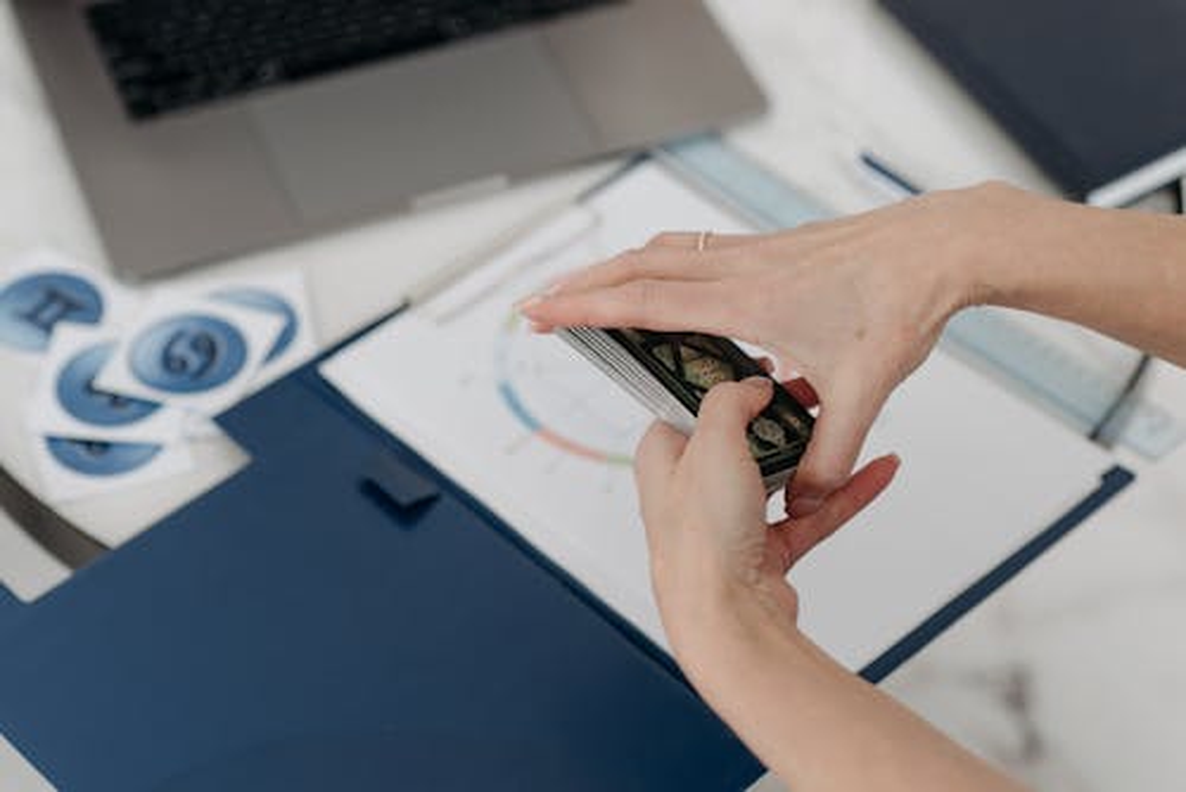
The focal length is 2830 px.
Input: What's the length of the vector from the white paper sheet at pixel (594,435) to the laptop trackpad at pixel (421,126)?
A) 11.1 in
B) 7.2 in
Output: B)
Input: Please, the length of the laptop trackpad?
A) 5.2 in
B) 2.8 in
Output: A)
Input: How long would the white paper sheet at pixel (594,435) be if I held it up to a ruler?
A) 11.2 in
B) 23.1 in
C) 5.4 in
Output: A)
